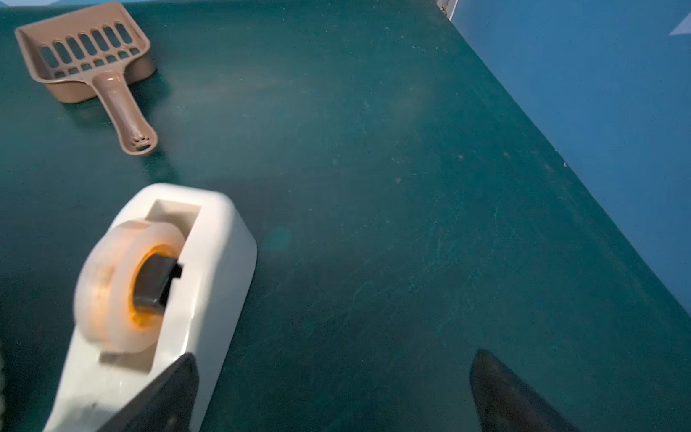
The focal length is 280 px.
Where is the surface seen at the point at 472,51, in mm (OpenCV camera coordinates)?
(146, -177, 341)

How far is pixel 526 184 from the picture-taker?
0.23 meters

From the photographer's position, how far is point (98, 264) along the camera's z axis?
0.345 ft

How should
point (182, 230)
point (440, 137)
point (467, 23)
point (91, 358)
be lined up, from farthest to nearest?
1. point (467, 23)
2. point (440, 137)
3. point (182, 230)
4. point (91, 358)

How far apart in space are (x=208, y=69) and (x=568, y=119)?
34.7cm

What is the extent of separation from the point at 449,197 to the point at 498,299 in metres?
0.07

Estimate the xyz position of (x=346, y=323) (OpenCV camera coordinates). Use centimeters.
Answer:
(0.0, 5.7, 16.1)

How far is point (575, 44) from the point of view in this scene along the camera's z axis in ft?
0.90

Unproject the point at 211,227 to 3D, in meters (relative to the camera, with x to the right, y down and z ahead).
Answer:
(-0.064, 0.005, 0.130)

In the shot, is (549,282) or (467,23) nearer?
(549,282)

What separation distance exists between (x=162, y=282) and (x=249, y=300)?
0.183 feet

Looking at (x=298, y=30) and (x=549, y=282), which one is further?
(x=298, y=30)

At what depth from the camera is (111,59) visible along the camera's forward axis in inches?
9.88

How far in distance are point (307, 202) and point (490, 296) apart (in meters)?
0.13

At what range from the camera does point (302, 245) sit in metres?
0.18

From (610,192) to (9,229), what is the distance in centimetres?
44.4

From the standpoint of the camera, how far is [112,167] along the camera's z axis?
19.4 centimetres

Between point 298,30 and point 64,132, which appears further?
point 298,30

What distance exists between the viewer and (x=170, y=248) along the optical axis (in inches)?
5.01

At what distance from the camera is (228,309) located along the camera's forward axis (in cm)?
13.7

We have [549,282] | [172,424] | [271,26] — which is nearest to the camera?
[172,424]

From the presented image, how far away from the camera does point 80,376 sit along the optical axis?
0.355ft

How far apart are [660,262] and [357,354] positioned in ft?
0.79
